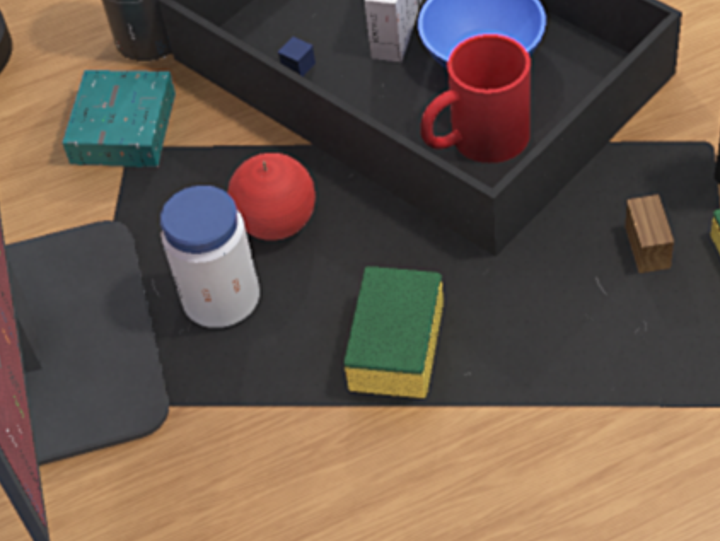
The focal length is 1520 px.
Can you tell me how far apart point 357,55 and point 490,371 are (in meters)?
0.366

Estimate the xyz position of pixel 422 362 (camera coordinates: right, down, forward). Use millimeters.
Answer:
(47, 70, 1147)

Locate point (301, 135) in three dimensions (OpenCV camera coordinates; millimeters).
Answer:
(-52, -119, 1348)

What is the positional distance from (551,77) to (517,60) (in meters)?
0.090

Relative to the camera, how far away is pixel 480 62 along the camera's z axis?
1300 mm

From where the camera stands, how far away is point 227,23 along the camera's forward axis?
1.442 meters

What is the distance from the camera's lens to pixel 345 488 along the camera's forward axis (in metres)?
1.133

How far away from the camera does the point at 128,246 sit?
4.198 ft

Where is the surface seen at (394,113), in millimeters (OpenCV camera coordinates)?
(31, -139, 1353)

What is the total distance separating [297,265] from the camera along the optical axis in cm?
126.4

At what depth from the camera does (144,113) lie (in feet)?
4.406

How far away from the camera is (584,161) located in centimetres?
129.3

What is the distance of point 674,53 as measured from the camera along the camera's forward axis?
1.329 m

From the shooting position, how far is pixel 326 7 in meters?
1.442

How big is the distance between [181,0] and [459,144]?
288mm
